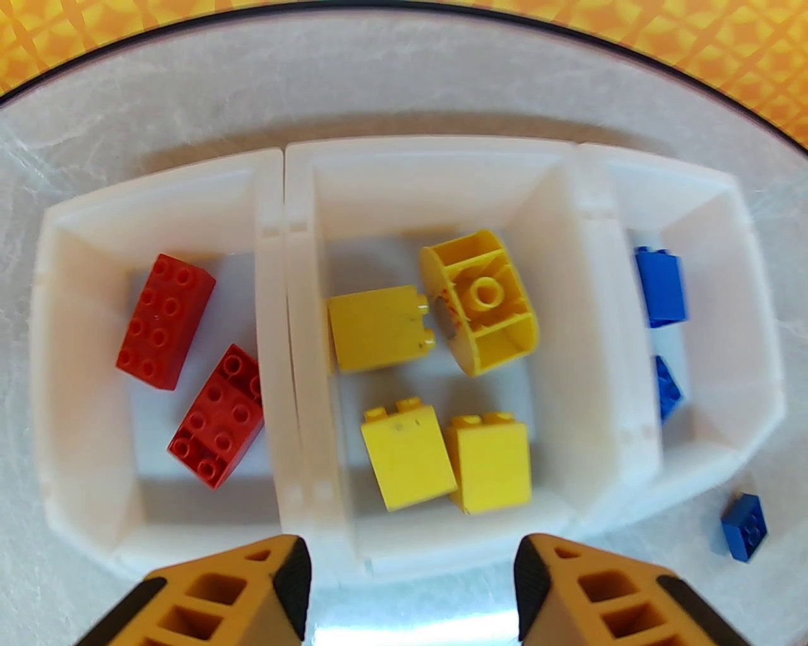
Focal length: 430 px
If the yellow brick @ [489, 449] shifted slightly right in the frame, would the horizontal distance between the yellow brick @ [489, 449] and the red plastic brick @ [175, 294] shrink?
no
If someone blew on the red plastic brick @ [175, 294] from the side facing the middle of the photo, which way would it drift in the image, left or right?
left
